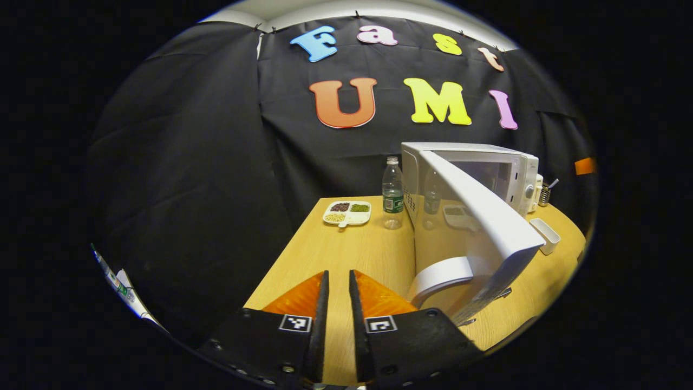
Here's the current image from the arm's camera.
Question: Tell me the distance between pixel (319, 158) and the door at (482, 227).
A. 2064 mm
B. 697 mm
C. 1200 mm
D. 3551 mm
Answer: B. 697 mm

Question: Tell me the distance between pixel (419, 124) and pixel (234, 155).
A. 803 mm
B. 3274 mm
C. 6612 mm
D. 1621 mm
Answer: A. 803 mm

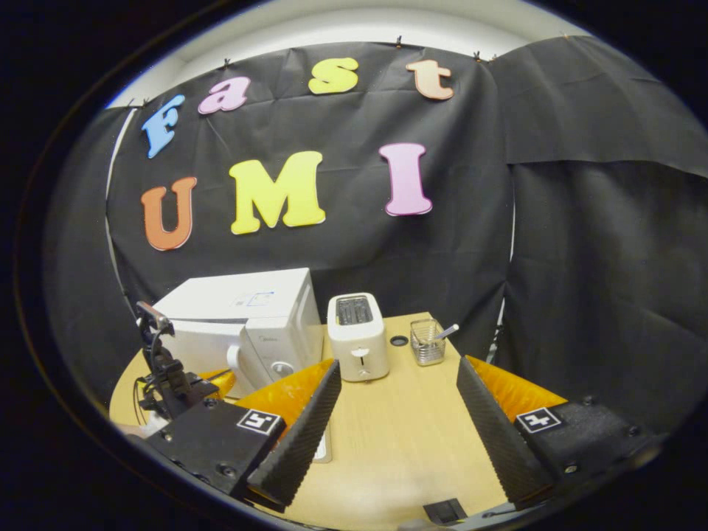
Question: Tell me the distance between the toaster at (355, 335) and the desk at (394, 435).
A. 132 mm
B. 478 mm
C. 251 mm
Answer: C. 251 mm

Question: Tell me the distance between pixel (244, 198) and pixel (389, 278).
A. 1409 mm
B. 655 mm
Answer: B. 655 mm

